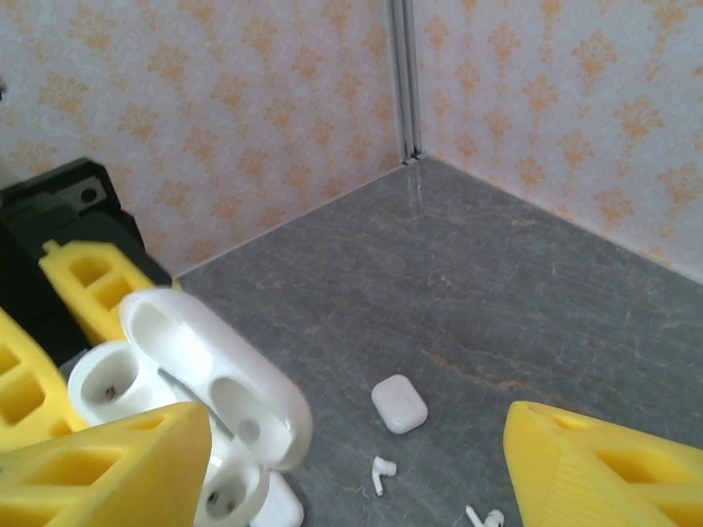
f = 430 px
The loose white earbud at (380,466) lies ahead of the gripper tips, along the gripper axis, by 20.4 centimetres.
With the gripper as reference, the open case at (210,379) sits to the left.
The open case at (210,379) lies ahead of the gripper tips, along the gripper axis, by 1.3 centimetres.
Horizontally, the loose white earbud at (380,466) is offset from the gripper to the right.
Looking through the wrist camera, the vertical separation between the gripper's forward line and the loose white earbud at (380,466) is 27.3 centimetres down.
